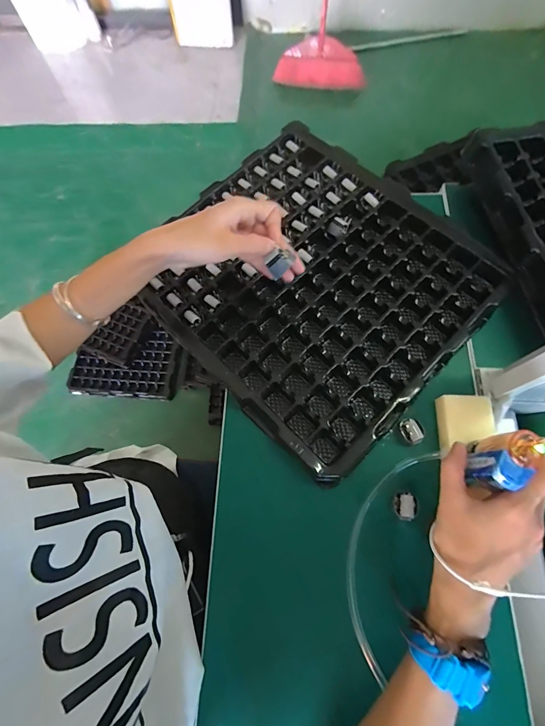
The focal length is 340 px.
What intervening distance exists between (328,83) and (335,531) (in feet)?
7.140

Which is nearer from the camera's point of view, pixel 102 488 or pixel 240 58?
pixel 102 488

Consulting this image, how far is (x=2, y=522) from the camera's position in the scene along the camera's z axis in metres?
0.207

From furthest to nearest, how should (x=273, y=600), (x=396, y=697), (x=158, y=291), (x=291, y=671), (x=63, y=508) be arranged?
(x=158, y=291) → (x=273, y=600) → (x=291, y=671) → (x=396, y=697) → (x=63, y=508)

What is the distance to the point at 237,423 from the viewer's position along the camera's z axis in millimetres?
416

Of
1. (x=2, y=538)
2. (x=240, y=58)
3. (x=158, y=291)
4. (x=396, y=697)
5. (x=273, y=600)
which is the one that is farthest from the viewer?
(x=240, y=58)

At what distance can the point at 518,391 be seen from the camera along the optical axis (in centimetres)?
35.8

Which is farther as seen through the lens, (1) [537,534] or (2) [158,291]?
(2) [158,291]

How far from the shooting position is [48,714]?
181mm

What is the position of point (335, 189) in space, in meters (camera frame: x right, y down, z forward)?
(0.089, -0.244, 0.483)

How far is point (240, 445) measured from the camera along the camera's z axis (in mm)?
420

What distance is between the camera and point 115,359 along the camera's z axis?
48.13 inches

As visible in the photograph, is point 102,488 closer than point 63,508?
No

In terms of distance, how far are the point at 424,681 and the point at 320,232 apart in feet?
1.530

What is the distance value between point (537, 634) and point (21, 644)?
17.85 inches

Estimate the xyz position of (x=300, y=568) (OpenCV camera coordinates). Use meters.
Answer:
(0.031, 0.234, 0.389)

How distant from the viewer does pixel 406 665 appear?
27.8cm

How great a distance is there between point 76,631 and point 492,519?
0.312 meters

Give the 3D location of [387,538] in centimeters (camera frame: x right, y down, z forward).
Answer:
(12.0, 18.3, 35.9)

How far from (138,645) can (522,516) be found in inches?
12.16

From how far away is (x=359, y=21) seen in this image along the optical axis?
1966mm

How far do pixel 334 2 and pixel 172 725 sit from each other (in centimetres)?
271.7

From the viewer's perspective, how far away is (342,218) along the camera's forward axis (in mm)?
470
